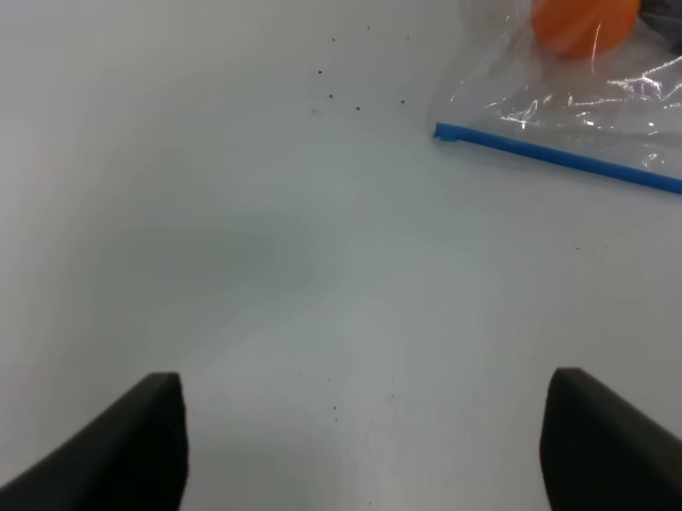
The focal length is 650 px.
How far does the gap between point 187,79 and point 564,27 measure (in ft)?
0.670

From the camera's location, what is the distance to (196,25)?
1.171 feet

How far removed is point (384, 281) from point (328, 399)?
64mm

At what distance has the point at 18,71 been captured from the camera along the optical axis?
352mm

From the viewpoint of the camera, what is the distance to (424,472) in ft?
1.015

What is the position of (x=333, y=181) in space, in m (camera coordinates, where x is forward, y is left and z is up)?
(0.337, 0.003, 0.037)

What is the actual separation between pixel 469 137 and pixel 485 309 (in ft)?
0.299

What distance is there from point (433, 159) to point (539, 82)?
72 mm

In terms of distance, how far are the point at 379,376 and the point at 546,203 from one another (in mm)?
123

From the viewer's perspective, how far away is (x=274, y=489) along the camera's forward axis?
12.16 inches

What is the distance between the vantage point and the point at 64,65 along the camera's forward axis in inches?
13.86

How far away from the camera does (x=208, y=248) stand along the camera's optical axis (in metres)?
0.331

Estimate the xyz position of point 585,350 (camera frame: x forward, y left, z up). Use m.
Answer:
(0.320, -0.121, -0.049)

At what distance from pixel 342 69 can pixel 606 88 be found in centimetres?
14.0

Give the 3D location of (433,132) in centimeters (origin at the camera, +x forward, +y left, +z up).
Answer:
(34.3, -4.9, 6.3)

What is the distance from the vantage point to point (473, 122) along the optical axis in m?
0.344

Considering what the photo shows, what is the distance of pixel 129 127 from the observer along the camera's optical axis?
344mm

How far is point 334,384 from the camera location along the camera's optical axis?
317 millimetres
